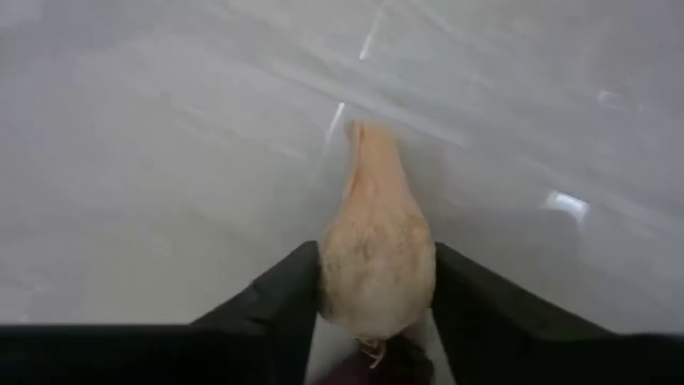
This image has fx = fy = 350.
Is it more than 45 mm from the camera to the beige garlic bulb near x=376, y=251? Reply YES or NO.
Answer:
YES
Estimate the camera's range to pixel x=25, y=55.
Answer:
139 mm
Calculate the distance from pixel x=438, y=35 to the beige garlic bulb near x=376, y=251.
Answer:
82 mm
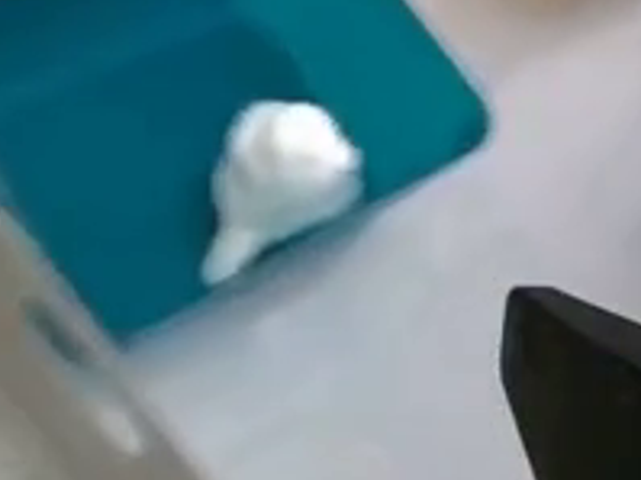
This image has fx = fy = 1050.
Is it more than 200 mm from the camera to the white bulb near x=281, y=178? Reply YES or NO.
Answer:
YES
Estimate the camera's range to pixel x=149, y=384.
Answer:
377 mm
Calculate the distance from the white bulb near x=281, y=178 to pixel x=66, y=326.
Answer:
114 mm
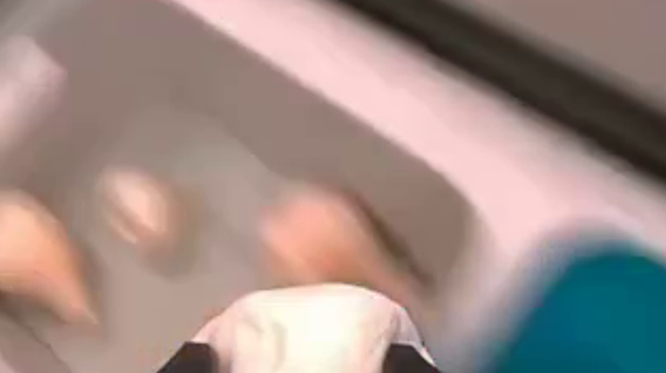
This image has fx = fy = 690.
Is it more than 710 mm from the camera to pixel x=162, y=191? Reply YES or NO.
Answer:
NO
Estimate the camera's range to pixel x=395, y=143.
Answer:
297 mm
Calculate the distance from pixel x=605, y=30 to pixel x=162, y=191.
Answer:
196 mm
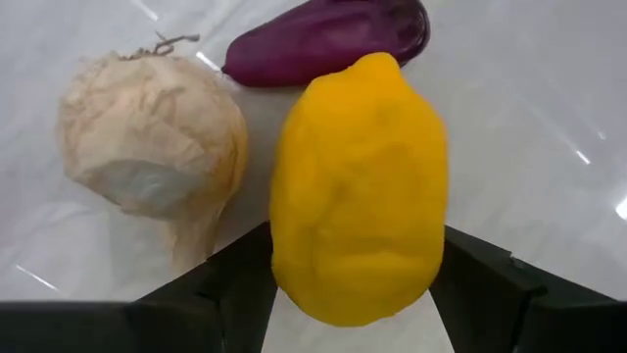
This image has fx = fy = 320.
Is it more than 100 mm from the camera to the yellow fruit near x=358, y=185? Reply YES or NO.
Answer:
NO
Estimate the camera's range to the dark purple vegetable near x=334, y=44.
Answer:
79 mm
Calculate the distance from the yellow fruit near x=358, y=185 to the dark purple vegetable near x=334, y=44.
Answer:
37 mm
